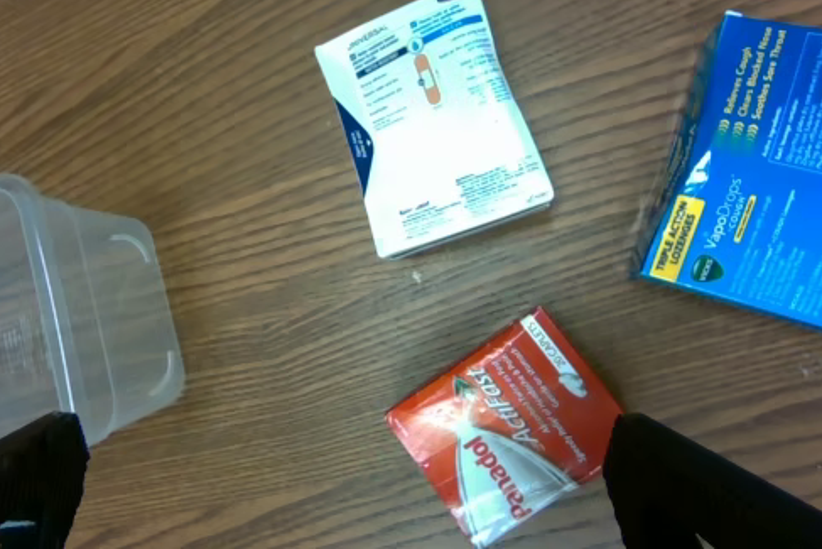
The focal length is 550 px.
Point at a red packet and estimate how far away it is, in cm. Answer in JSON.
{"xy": [502, 429], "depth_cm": 23.6}
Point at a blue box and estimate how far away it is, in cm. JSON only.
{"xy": [765, 230], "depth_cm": 21.0}
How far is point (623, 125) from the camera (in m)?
0.256
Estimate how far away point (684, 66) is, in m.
0.250
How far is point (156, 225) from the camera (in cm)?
33.0
